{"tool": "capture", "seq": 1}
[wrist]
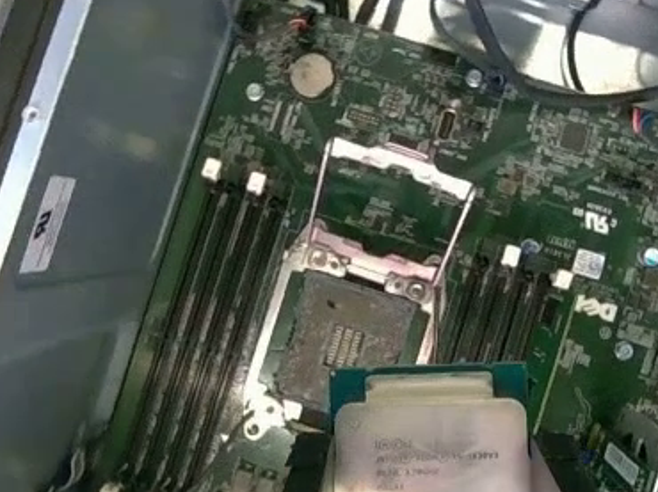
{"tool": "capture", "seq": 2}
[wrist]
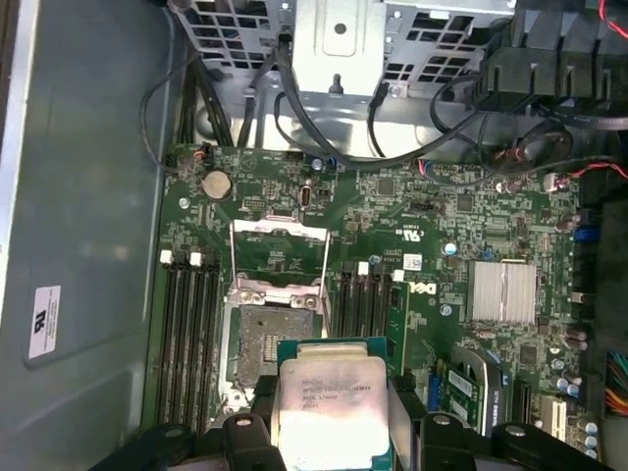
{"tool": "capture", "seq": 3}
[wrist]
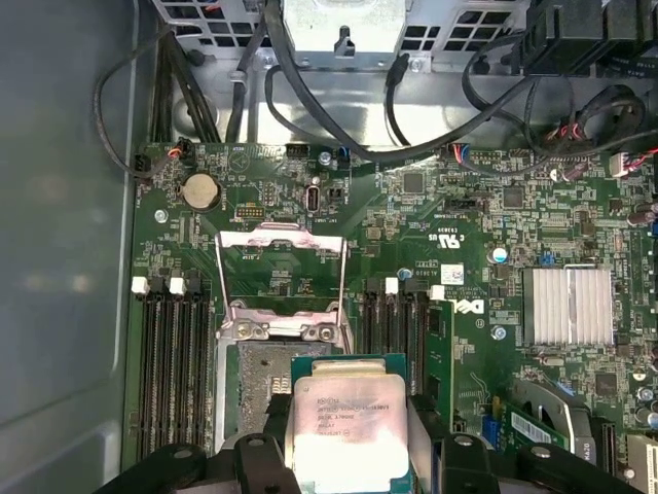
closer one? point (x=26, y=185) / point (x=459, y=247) point (x=26, y=185)
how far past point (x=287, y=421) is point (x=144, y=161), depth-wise 10.1 centimetres
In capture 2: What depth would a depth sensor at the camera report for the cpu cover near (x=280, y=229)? 28.2 centimetres
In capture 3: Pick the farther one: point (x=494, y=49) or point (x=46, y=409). point (x=494, y=49)
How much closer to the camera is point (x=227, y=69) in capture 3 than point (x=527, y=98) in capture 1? 5.2 centimetres
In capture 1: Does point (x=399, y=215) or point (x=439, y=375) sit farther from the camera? point (x=399, y=215)
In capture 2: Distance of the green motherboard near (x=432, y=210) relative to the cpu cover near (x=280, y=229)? 11.1 centimetres
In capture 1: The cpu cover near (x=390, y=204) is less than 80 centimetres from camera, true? yes
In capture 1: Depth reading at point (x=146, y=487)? 32.2 centimetres
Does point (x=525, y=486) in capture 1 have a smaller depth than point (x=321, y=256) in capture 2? yes
